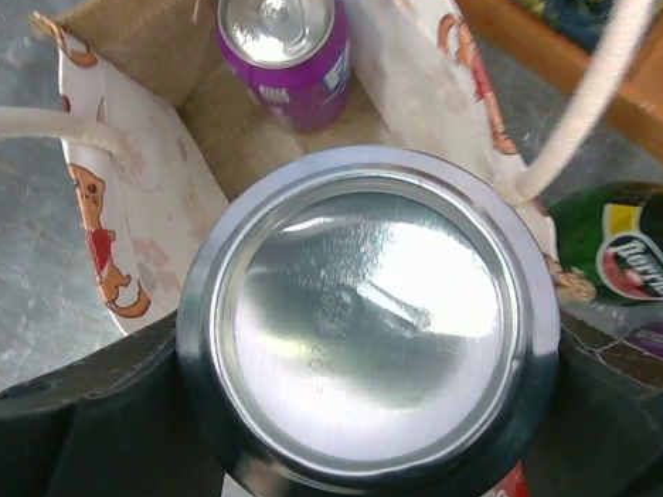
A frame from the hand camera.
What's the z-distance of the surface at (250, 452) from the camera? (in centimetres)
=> Estimated at 9.3cm.
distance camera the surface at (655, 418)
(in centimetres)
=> Roughly 6.7cm from the viewpoint.
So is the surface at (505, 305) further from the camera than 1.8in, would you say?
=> yep
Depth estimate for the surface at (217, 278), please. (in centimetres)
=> 10.0cm or so.
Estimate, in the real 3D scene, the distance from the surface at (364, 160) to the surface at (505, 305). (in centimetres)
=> About 3.6cm apart.
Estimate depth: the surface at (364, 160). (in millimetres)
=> Roughly 100mm from the viewpoint.
